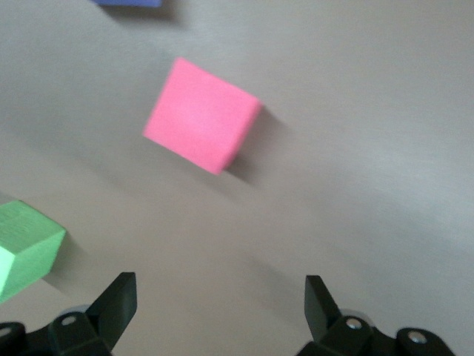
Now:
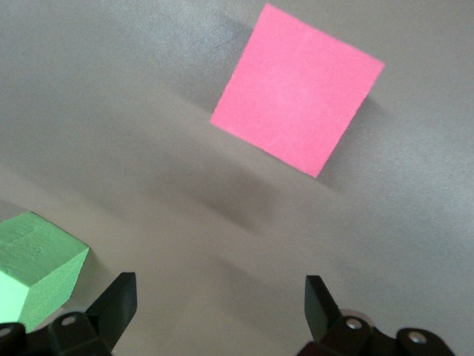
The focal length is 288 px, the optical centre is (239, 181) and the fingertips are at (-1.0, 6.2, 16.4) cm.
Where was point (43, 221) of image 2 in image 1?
[28, 207]
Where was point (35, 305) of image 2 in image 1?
[20, 271]
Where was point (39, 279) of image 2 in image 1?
[23, 249]
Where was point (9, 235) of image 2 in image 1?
[1, 217]
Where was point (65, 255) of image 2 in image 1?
[45, 234]
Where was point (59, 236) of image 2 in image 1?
[41, 220]
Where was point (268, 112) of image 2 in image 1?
[182, 129]
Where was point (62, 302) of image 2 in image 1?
[43, 274]
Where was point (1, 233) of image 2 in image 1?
out of view
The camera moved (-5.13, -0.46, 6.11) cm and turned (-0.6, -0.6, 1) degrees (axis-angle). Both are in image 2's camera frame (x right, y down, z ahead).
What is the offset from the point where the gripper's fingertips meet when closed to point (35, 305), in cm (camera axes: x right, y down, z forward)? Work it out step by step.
Match in image 1: (20, 271)
Lens distortion: small
Without the rotation = (20, 271) rotated by (0.6, 0.6, -1) degrees = (27, 271)
Disparity in y = 271 - 305 = -34 px
Pixels from centre = 271 - 181 = 90 px
Depth = (focal length * move down - pixels from centre * move ahead) / disparity = (288 * (-0.46) - 90 * 6.11) / (-34) = (-132.48 - 549.9) / (-34) = -682.38 / (-34) = 20.1 cm
Right of the camera: about -14.4 cm
Down from the camera: about 8.8 cm
Offset = (right, down, depth) - fingertips = (-14.4, 8.8, 20.1) - (-1.0, 6.2, 16.4) = (-13.4, 2.6, 3.7) cm
Between the fingers? no
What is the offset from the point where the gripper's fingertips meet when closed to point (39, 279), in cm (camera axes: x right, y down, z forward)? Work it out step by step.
Match in image 1: (23, 249)
Lens distortion: small
Without the rotation = (23, 249) rotated by (0.6, 0.6, -1) degrees = (29, 249)
Disparity in y = 249 - 279 = -30 px
Pixels from centre = 249 - 181 = 68 px
Depth = (focal length * move down - pixels from centre * move ahead) / disparity = (288 * (-0.46) - 68 * 6.11) / (-30) = (-132.48 - 415.48) / (-30) = -547.96 / (-30) = 18.3 cm
Right of the camera: about -12.9 cm
Down from the camera: about 6.3 cm
Offset = (right, down, depth) - fingertips = (-12.9, 6.3, 18.3) - (-1.0, 6.2, 16.4) = (-11.9, 0.1, 1.9) cm
Between the fingers? no
